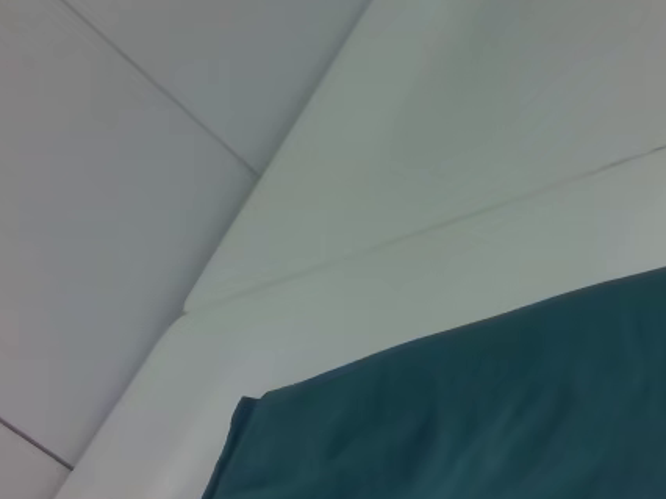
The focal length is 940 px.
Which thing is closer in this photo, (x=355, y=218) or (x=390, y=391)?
(x=390, y=391)

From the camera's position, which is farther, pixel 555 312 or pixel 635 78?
pixel 635 78

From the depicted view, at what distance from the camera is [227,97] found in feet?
3.640

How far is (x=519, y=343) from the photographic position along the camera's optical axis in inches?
18.94

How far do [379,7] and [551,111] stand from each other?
0.621 m

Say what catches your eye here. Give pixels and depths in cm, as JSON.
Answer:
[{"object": "shirt", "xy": [538, 470], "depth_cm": 40.5}]

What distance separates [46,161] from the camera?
3.194ft

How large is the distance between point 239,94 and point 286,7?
14.4 cm

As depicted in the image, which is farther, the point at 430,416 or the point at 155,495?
the point at 155,495

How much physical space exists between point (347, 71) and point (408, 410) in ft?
2.240

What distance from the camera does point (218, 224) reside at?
1065 mm

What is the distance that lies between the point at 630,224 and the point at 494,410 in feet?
0.385

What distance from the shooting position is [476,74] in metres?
0.790

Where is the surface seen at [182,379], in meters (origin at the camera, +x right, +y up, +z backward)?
(-0.134, -0.115, -0.843)

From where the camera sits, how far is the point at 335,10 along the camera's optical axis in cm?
122.0

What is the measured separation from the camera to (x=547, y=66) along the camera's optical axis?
0.687m

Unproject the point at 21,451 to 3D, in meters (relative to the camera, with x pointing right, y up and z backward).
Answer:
(-0.292, -0.189, -0.896)

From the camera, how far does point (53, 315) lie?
0.941m
